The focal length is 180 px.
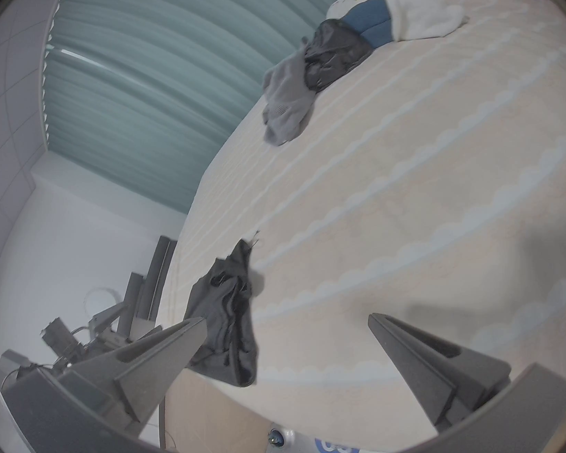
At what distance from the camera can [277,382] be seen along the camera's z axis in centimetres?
15.3

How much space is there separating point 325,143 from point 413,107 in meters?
0.14

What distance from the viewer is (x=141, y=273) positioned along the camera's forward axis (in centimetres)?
211.7

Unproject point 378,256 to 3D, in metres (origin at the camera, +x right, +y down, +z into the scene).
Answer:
(0.080, 0.025, 0.137)

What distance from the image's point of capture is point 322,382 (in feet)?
0.39

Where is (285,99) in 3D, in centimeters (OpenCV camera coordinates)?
(0.4, -25.8, 31.9)

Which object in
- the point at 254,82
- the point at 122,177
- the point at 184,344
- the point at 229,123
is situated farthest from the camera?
the point at 122,177

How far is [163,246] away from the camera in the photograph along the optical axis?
2273 millimetres

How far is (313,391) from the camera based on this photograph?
12.1cm

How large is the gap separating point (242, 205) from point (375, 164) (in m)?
0.32

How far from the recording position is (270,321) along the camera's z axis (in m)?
0.20

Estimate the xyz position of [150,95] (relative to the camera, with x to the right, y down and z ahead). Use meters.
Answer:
(-1.207, -1.201, 1.164)

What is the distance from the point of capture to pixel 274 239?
0.869 feet

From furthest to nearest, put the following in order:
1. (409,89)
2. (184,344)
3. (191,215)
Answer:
(191,215) > (409,89) > (184,344)

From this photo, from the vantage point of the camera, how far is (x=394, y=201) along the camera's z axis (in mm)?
143

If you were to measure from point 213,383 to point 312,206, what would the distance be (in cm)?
34.2

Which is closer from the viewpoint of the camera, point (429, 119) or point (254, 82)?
point (429, 119)

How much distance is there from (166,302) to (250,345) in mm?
829

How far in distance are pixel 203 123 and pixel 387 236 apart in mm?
1867

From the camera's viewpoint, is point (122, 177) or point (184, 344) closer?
point (184, 344)

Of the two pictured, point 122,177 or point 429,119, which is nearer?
point 429,119

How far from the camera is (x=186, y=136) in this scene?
5.179ft

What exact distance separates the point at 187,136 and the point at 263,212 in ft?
5.90
